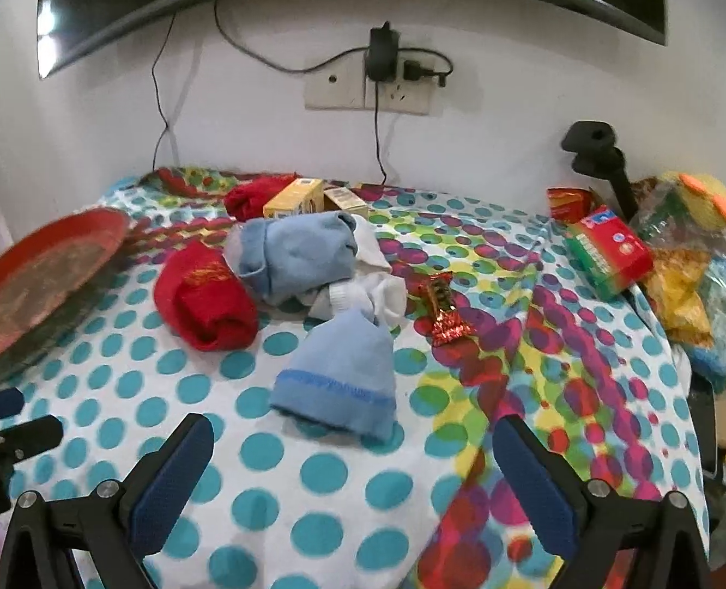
Judging from the image, how far is the point at x=516, y=201 from the small light blue sock at x=337, y=375, in centimeters? Just about 39.5 cm.
Please tell me whether the foil-wrapped candy at x=445, y=304 or the point at x=325, y=158 is farther from the camera. Probably the point at x=325, y=158.
Estimate the distance between the camera and the polka-dot cloth at x=332, y=473. Give it in centimeters. Close to 15.4 cm.
What is the distance between the camera and the point at x=577, y=145, in centimeters? Approximately 31.7 cm.
I wonder if the point at x=640, y=289 is further away from the camera than the small light blue sock at x=337, y=375. (yes/no) Yes
